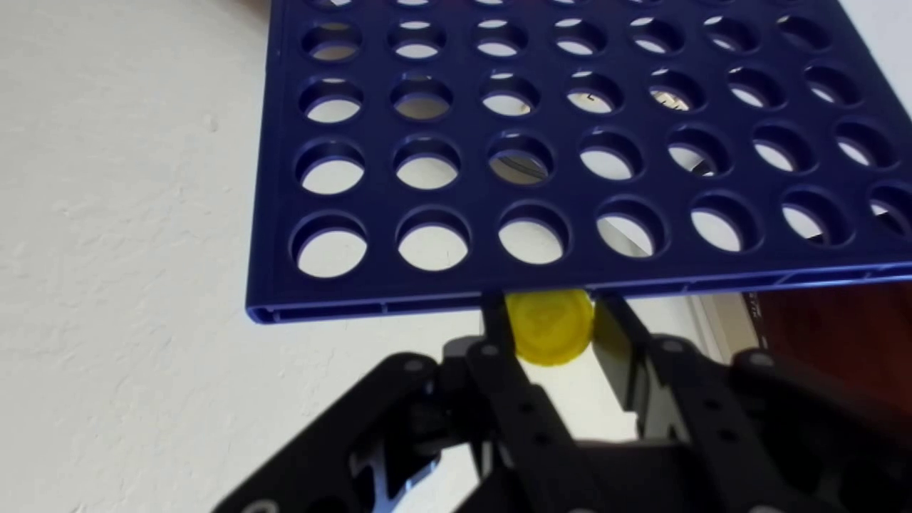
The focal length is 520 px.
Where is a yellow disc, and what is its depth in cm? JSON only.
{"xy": [549, 328], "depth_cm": 16.0}
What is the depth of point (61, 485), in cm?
19.5
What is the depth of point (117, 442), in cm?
21.3
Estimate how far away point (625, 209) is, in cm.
18.3
